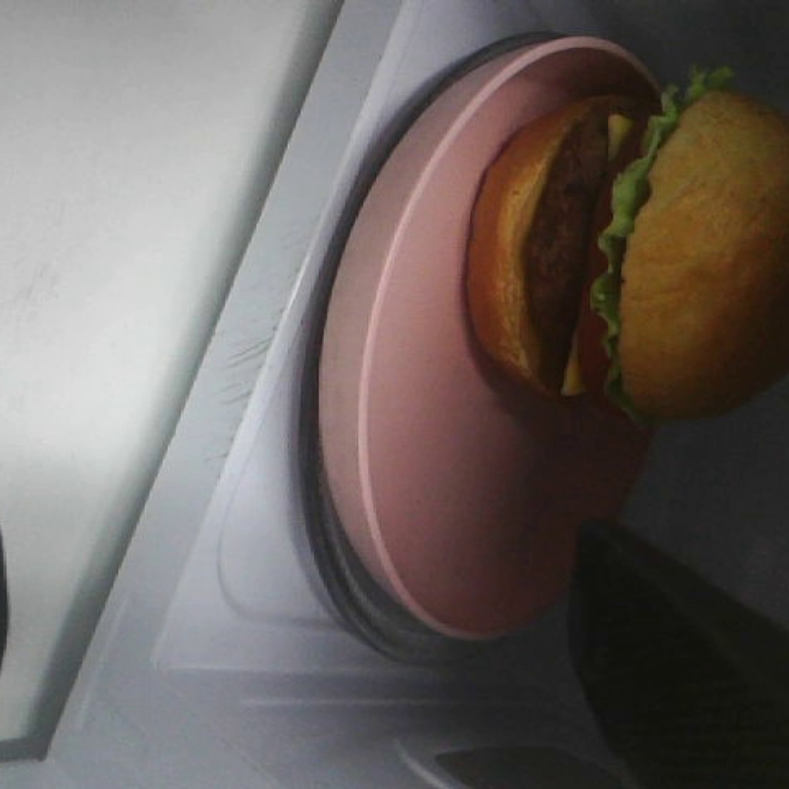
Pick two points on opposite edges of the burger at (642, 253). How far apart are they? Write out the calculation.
Actual span ≈ 10.4 cm
Endpoints: (642, 96), (642, 421)
Span in pixels = 421 - 96 = 325 px
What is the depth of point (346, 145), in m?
0.243
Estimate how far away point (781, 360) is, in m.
0.236
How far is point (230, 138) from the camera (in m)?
0.273
